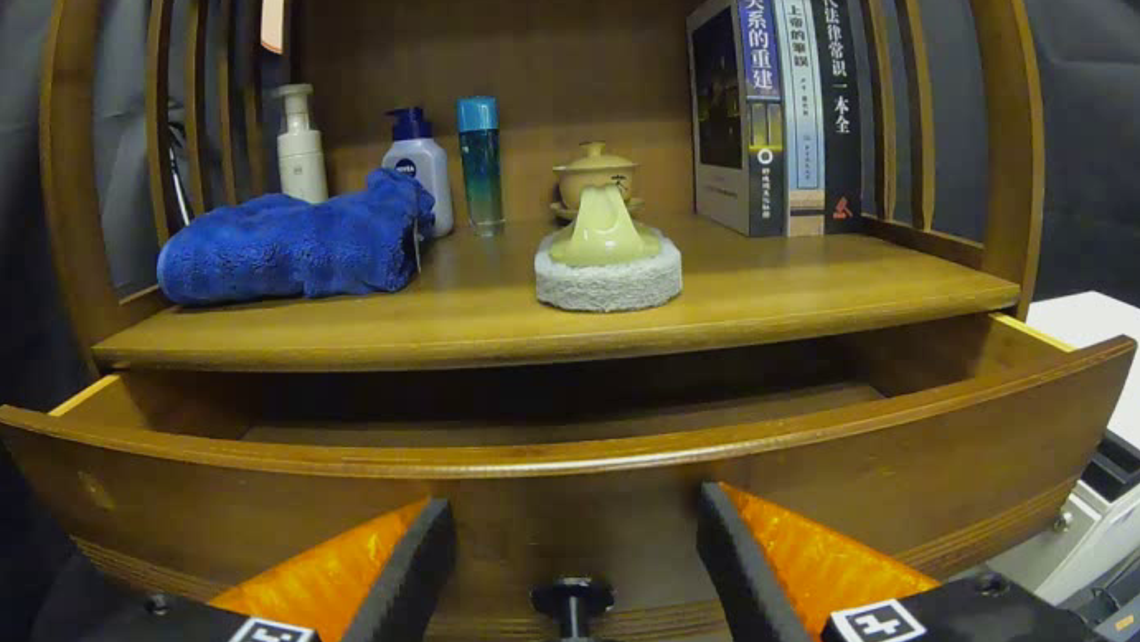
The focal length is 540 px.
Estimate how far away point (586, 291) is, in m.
0.257
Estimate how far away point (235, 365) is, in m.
0.230
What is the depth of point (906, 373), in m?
0.332
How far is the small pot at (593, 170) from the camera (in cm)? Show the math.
Real size ≈ 7.4 cm
Opposite edges: (558, 180), (636, 167)
Size in the image = √((636 - 558)² + (180 - 167)²) = 79 px
Depth = focal length · real size / size in the image = 540 · 7.4 / 79 = 50.6 cm
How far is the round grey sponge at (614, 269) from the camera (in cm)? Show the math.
Real size ≈ 7.2 cm
Opposite edges: (535, 271), (680, 268)
Size in the image = √((680 - 535)² + (271 - 268)²) = 145 px
Depth = focal length · real size / size in the image = 540 · 7.2 / 145 = 26.8 cm
